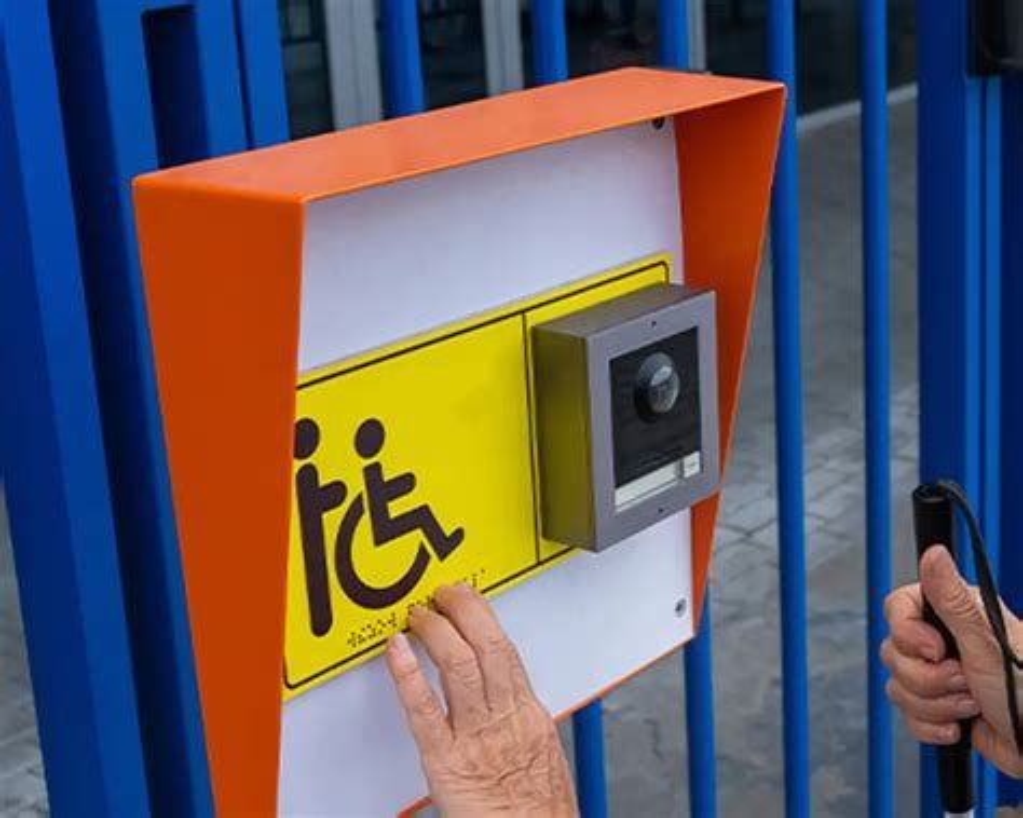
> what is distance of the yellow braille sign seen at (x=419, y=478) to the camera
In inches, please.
55.2
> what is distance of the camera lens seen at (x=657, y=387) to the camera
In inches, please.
57.9
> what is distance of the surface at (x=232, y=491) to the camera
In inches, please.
50.5
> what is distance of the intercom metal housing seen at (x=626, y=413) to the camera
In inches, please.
57.7
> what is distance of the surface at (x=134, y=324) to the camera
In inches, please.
53.9
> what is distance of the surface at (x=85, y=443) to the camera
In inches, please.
53.6
